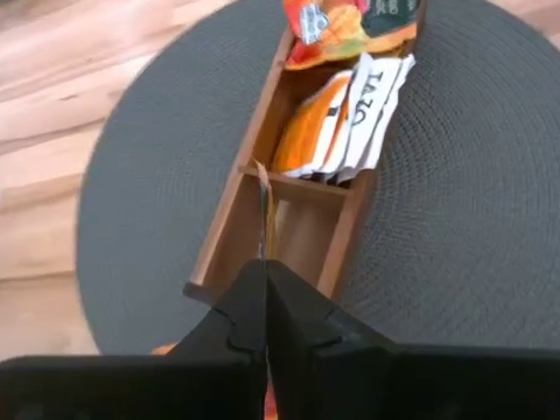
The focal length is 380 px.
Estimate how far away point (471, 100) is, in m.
0.244
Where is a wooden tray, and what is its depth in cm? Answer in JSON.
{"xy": [321, 214], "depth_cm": 24.9}
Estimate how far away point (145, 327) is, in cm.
28.0
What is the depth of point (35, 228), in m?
0.352
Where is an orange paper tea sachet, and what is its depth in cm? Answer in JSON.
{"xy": [342, 28], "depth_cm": 22.4}
